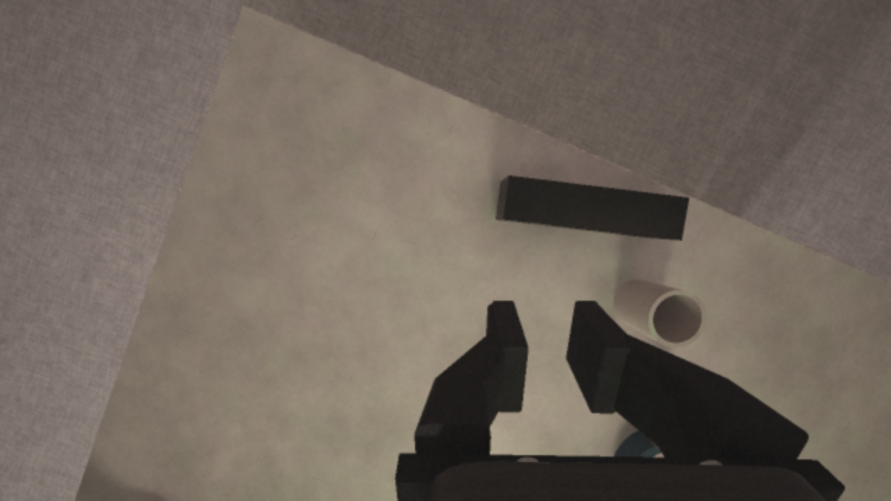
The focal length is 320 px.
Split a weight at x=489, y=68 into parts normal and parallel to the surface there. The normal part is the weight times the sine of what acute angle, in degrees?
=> 90
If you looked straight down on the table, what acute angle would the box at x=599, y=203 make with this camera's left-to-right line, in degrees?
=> 7
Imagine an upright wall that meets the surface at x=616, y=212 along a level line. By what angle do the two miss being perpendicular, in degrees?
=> 0
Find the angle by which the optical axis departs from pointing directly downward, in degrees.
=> 5
